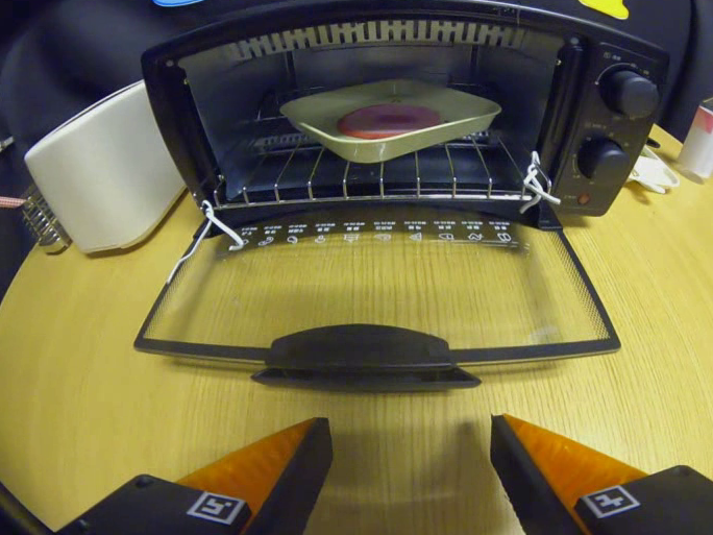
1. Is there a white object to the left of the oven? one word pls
Yes
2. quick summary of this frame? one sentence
A two-fingered gripper faces an open black toaster oven on a wooden table, with a pale dish holding something reddish on the oven rack.
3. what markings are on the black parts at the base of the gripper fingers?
Each has a square black-and-white fiducial-style tag.
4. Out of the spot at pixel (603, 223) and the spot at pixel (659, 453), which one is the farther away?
spot at pixel (603, 223)
